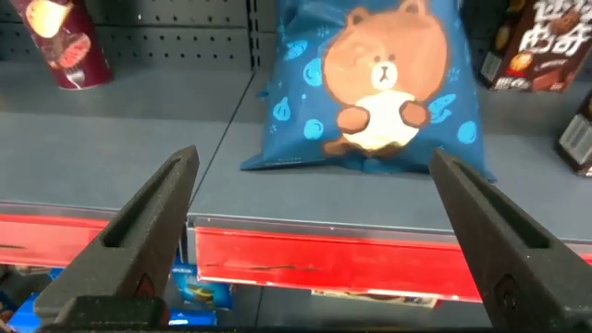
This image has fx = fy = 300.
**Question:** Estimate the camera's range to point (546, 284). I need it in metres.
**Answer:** roughly 0.066 metres

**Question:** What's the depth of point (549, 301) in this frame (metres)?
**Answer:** roughly 0.064 metres

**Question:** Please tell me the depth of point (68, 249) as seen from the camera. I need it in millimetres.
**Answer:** roughly 227 millimetres

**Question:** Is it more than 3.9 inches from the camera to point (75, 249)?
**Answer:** yes

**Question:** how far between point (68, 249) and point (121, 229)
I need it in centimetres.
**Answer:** roughly 19.8 centimetres

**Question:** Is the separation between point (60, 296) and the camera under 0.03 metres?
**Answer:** no

